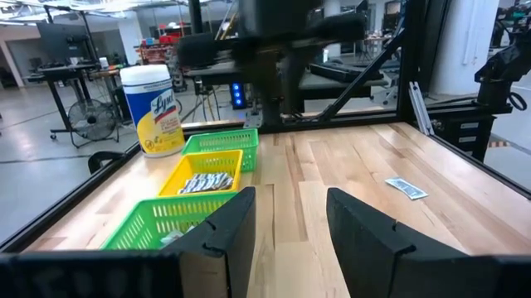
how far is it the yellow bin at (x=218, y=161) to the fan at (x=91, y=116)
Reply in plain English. Going straight from the yellow bin at (x=218, y=161) to the fan at (x=91, y=116) covers 361.1 cm.
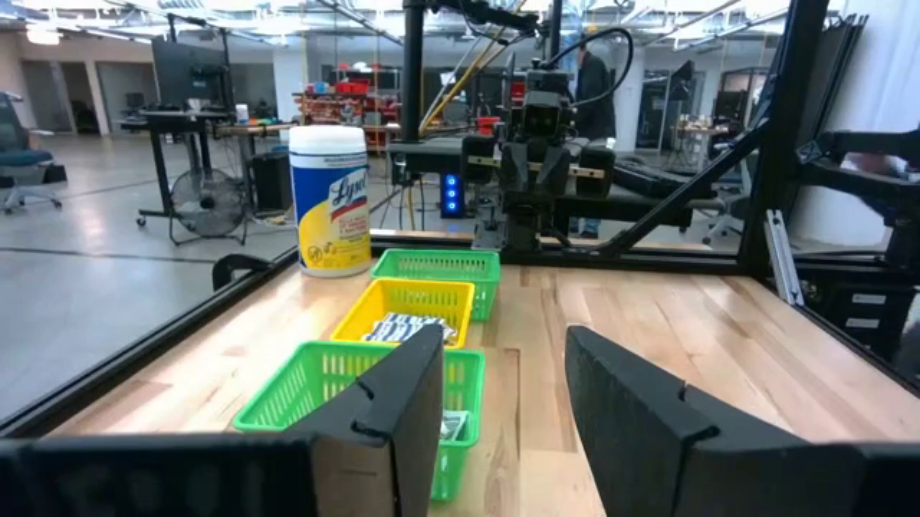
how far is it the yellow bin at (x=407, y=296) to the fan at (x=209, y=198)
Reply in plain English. Going straight from the yellow bin at (x=407, y=296) to the fan at (x=209, y=198) covers 359.1 cm.
